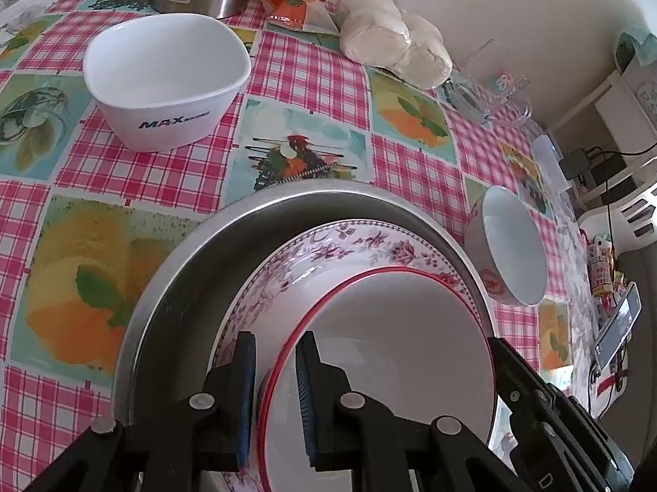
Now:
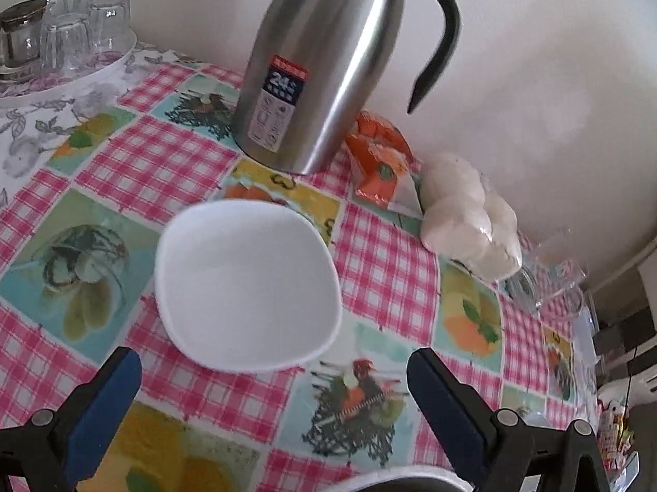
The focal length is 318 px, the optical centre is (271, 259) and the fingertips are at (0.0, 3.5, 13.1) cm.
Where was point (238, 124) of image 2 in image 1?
out of view
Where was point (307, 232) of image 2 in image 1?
[217, 26]
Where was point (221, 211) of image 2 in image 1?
[136, 27]
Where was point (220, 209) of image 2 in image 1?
[135, 25]
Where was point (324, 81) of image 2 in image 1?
out of view
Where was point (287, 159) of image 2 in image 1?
[201, 8]
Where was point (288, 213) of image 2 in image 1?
[198, 17]
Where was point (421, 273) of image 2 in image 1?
[346, 74]
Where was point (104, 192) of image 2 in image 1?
[42, 66]
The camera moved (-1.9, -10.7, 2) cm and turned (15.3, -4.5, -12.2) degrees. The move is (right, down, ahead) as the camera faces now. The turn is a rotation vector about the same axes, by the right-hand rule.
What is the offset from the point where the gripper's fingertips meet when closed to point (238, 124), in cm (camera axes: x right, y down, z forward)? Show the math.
Match in image 1: out of view, so can't triangulate
Depth by eye ≈ 31.5 cm
Right of the camera ≈ -3.5 cm
Down from the camera ≈ -14.4 cm
Offset = (right, down, depth) − fingertips = (-3.5, -14.4, 31.5) − (0.0, 3.5, 13.1) = (-3.5, -17.9, 18.4) cm
Between the fingers? no
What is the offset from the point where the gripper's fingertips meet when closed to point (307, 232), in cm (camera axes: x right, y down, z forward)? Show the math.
Match in image 1: (217, 26)
Lens distortion: too large to triangulate
Depth by eye ≈ 21.3 cm
Right of the camera = (x − centre x) × depth ÷ focal length = (307 − 271) × 21.3 ÷ 318 = 2.4 cm
Down from the camera = (y − centre y) × depth ÷ focal length = (232 − 259) × 21.3 ÷ 318 = -1.8 cm
Offset = (right, down, depth) − fingertips = (2.4, -1.8, 21.3) − (0.0, 3.5, 13.1) = (2.4, -5.3, 8.2) cm
Between the fingers? no
